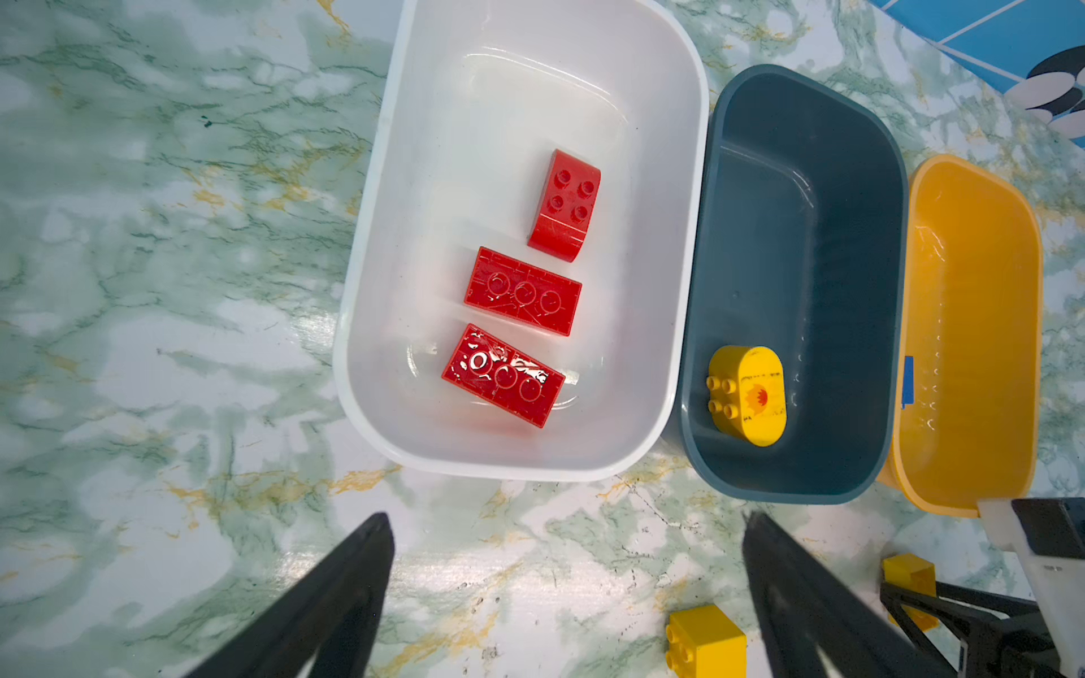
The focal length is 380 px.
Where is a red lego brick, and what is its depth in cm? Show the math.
Position in the image: (491, 370)
Edges: (455, 350), (555, 400)
Size in pixels = √((555 − 455)² + (400 − 350)²) = 112 px
True size ≈ 6.4 cm
Depth = focal length × true size / size in pixels = 380 × 6.4 / 112 = 21.7 cm
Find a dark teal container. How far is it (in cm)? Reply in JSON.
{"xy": [797, 286], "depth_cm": 31.2}
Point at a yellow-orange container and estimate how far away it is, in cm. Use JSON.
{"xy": [962, 455], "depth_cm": 32.9}
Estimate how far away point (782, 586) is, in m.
0.077
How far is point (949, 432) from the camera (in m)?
0.343
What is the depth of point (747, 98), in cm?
24.6
